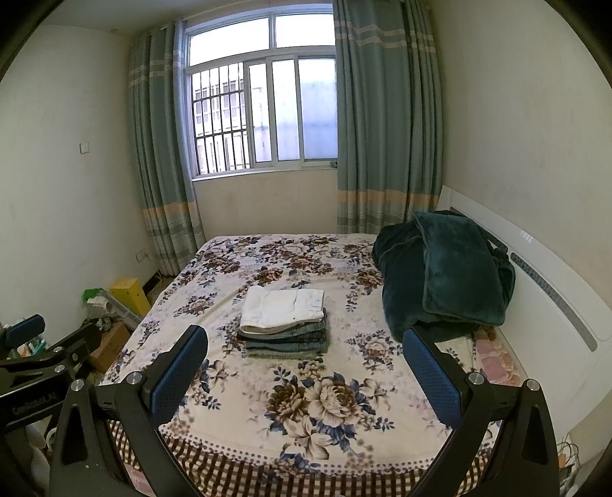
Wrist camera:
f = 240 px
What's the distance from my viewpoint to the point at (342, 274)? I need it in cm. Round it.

about 135cm

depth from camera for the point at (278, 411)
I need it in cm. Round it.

about 65cm

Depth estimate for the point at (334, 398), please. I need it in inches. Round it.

about 27in

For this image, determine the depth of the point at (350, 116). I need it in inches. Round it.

about 59in

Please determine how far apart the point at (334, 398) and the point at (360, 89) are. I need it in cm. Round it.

about 191cm

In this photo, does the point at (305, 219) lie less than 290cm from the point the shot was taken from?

yes

